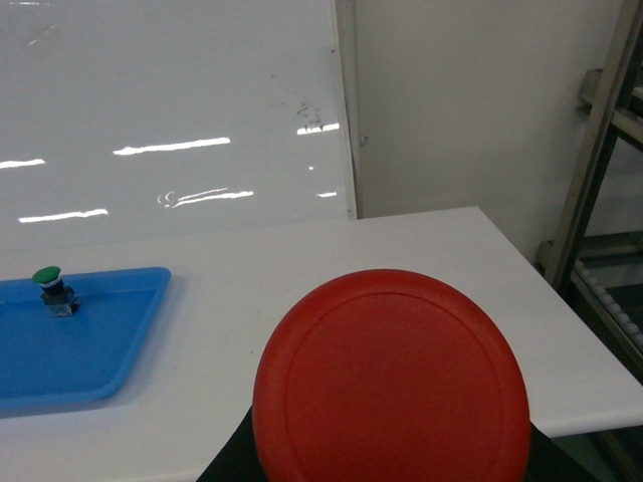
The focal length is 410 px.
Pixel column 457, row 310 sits 0.07 m from the camera.
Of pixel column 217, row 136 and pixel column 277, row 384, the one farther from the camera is pixel column 217, row 136.
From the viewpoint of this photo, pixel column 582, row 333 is 0.52 m away.
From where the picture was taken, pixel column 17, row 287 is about 0.65 m away.
